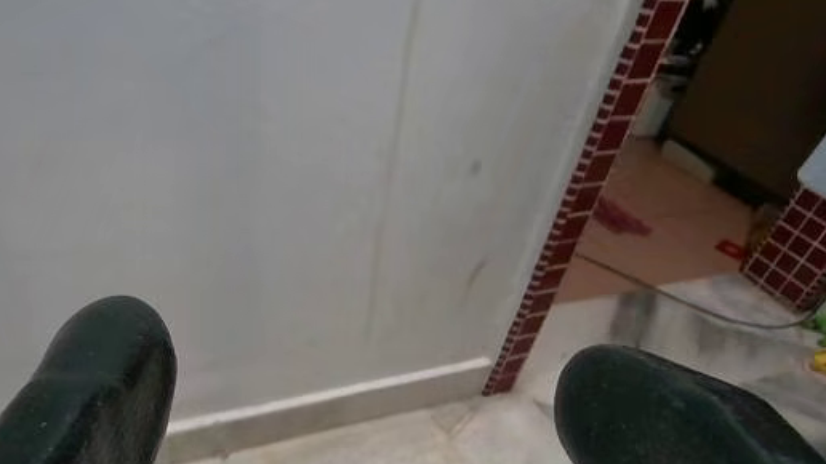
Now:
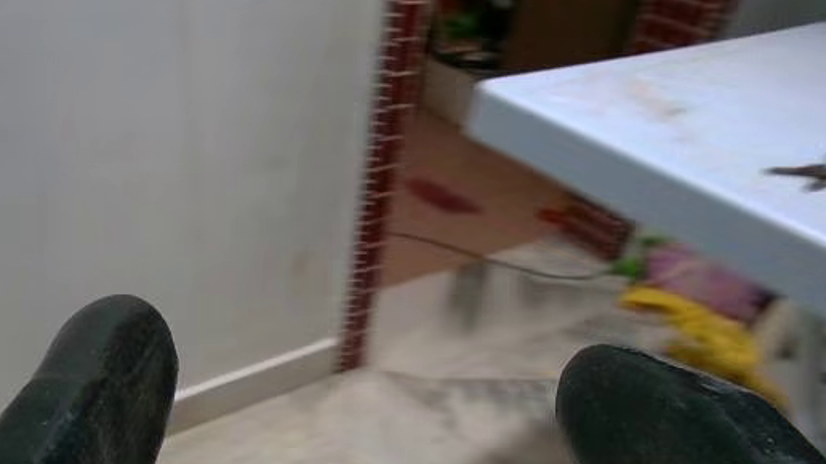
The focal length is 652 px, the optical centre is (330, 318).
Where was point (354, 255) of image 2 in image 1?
[532, 275]
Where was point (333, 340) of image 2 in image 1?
[487, 360]
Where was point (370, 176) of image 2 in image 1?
[569, 192]
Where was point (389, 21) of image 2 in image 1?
[637, 20]
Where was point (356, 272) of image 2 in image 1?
[527, 293]
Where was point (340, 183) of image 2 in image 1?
[535, 195]
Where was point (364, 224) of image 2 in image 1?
[549, 244]
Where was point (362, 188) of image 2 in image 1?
[558, 203]
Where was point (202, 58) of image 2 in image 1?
[423, 43]
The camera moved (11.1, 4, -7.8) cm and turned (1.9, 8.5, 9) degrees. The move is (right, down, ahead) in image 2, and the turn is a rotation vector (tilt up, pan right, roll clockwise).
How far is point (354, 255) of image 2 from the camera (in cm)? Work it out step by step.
Same point in image 1: (532, 275)
Lens distortion: small
Without the rotation = (532, 275) rotated by (-1.9, -8.5, -9) degrees = (423, 275)
Parallax in x = 423 - 354 = 69 px
Pixels from centre = 423 - 330 = 93 px
Depth = (focal length * move right - pixels from centre * move ahead) / parallax = (652 * 11.1 - 93 * (-7.8)) / 69 = (7237.2 - (-725.4)) / 69 = 7962.6 / 69 = 115.4 cm
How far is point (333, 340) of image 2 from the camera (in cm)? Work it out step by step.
Same point in image 1: (487, 360)
Lens distortion: small
Without the rotation = (487, 360) rotated by (-1.9, -8.5, -9) degrees = (394, 363)
Parallax in x = 394 - 333 = 61 px
Pixels from centre = 394 - 330 = 64 px
Depth = (focal length * move right - pixels from centre * move ahead) / parallax = (652 * 11.1 - 64 * (-7.8)) / 61 = (7237.2 - (-499.2)) / 61 = 7736.4 / 61 = 126.8 cm
